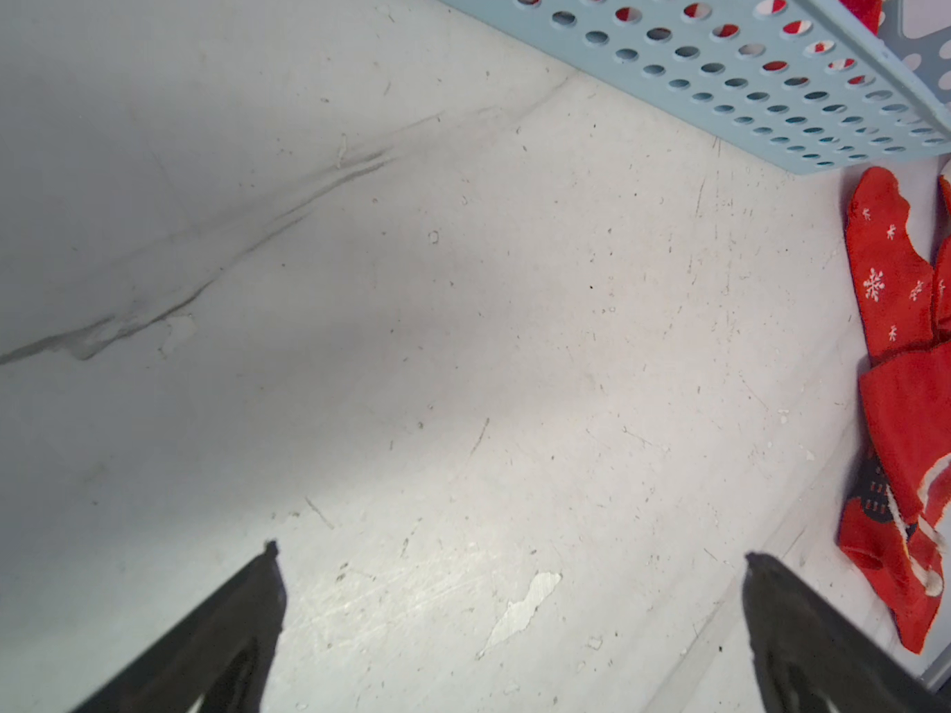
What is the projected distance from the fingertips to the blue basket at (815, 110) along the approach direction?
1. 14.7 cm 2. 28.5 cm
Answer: 1.
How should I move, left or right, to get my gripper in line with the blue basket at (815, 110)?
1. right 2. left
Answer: 1.
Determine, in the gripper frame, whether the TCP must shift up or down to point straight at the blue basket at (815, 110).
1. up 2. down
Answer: 1.
